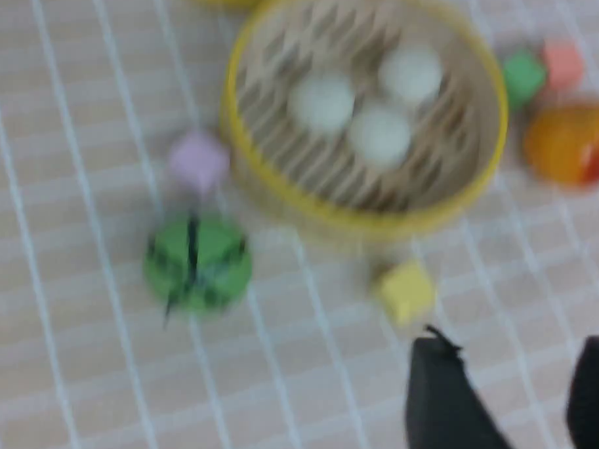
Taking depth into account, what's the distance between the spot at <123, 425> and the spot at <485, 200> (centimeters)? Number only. 33.6
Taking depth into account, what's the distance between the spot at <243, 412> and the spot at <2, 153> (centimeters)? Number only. 25.9
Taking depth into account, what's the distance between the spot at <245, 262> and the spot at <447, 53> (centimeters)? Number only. 24.7
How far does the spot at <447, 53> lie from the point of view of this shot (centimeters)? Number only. 48.9
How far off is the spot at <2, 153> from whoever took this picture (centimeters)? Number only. 43.6
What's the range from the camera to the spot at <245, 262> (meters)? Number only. 0.391
